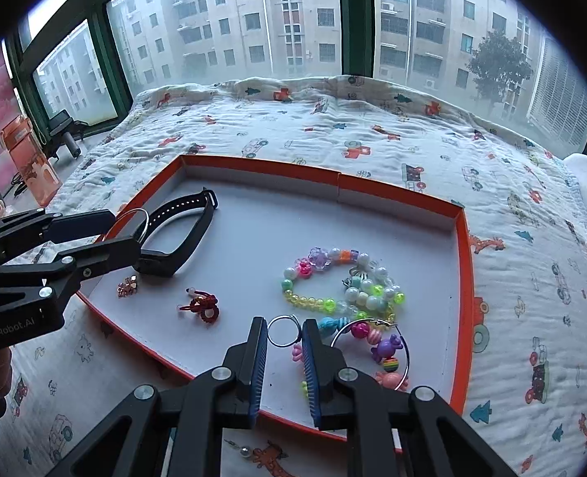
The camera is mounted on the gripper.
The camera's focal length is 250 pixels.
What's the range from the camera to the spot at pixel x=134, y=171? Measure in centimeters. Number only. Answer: 31.8
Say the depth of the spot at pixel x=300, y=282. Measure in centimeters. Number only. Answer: 18.0
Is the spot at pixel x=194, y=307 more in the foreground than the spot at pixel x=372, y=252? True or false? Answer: True
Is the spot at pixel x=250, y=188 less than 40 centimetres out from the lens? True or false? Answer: True
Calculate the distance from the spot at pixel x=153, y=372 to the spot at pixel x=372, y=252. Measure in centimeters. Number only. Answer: 18.7
